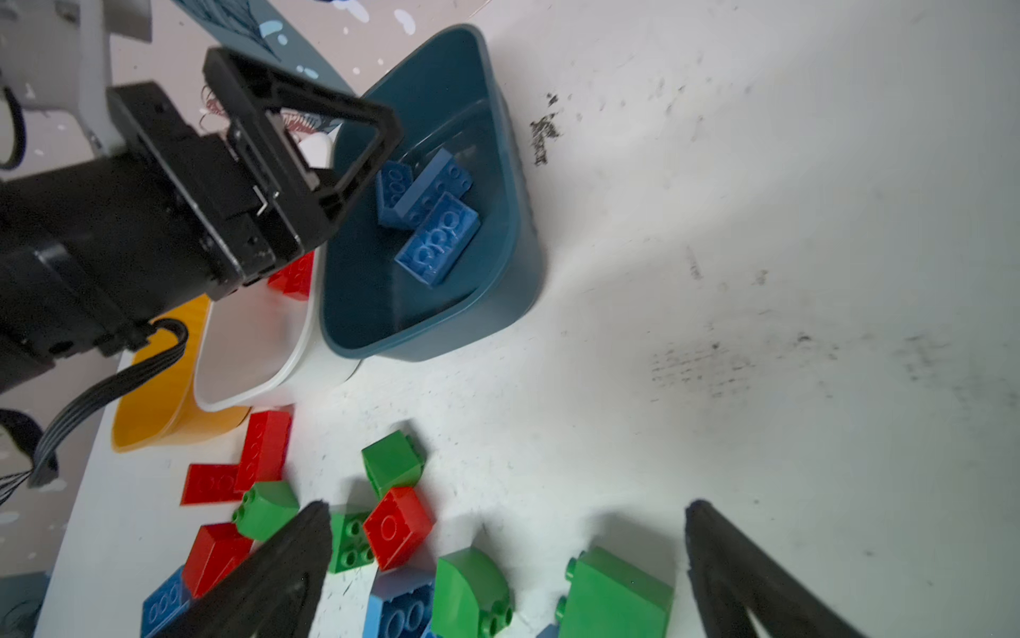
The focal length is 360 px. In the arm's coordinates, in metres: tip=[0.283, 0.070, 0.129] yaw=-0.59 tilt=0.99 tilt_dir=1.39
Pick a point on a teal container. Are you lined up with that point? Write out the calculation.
Teal container: pixel (394, 317)
Going straight down, the gripper lands at: (620, 499)
Error right in the image ≈ -0.169 m
Error up in the image ≈ 0.127 m
Image right, in the arm's axes = (cos(yaw), sin(yaw)) = (cos(-0.59), sin(-0.59)) = (0.831, -0.556)
Image up, in the arm's axes = (-sin(yaw), cos(yaw)) = (0.556, 0.831)
Move = error right * image right + error up * image up = -0.169 * (0.831, -0.556) + 0.127 * (0.556, 0.831) = (-0.070, 0.200) m
Goal = tip + move = (0.283, 0.070) + (-0.070, 0.200) = (0.213, 0.270) m
Length of the move = sqrt((-0.070)^2 + 0.200^2) = 0.212 m
Lined up (within 0.02 m)? 0.212 >= 0.02, so no
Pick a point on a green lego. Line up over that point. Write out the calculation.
Green lego: pixel (473, 610)
Going straight down, the gripper lands at: (620, 499)
Error right in the image ≈ -0.070 m
Error up in the image ≈ -0.047 m
Image right, in the arm's axes = (cos(yaw), sin(yaw)) = (cos(-0.59), sin(-0.59)) = (0.831, -0.556)
Image up, in the arm's axes = (-sin(yaw), cos(yaw)) = (0.556, 0.831)
Move = error right * image right + error up * image up = -0.070 * (0.831, -0.556) + (-0.047) * (0.556, 0.831) = (-0.084, 0.000) m
Goal = tip + move = (0.283, 0.070) + (-0.084, 0.000) = (0.199, 0.070) m
Length of the move = sqrt((-0.084)^2 + 0.000^2) = 0.084 m
Already lined up (within 0.02 m)? 0.084 >= 0.02, so no
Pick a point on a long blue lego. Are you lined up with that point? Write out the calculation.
Long blue lego: pixel (430, 253)
Going straight down, the gripper lands at: (620, 499)
Error right in the image ≈ -0.116 m
Error up in the image ≈ 0.158 m
Image right, in the arm's axes = (cos(yaw), sin(yaw)) = (cos(-0.59), sin(-0.59)) = (0.831, -0.556)
Image up, in the arm's axes = (-sin(yaw), cos(yaw)) = (0.556, 0.831)
Move = error right * image right + error up * image up = -0.116 * (0.831, -0.556) + 0.158 * (0.556, 0.831) = (-0.009, 0.196) m
Goal = tip + move = (0.283, 0.070) + (-0.009, 0.196) = (0.274, 0.266) m
Length of the move = sqrt((-0.009)^2 + 0.196^2) = 0.196 m
Lined up (within 0.02 m)? 0.196 >= 0.02, so no
